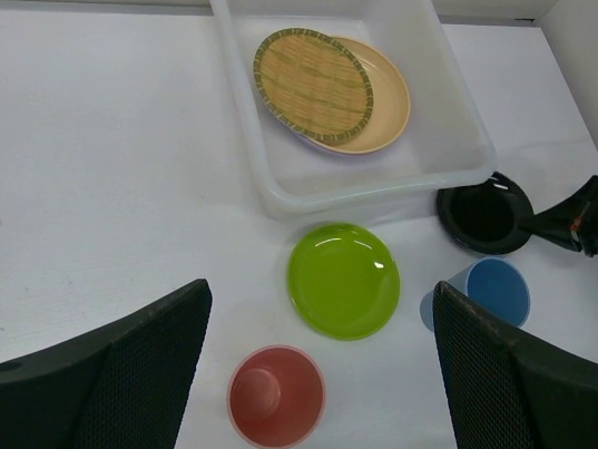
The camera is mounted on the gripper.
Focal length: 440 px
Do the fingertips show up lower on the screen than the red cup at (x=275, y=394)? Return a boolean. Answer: false
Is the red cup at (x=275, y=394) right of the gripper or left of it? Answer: left
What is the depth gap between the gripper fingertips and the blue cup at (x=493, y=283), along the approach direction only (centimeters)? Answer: roughly 21.3 centimeters
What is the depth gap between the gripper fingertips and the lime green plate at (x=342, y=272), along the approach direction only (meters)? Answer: roughly 0.242 meters
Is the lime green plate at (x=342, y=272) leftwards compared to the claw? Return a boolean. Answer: false
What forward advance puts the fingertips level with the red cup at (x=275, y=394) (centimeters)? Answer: roughly 8.4 centimeters
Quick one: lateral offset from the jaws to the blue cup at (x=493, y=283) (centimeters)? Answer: 19.5 centimeters to the right
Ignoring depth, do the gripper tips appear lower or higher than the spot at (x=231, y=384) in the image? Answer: higher
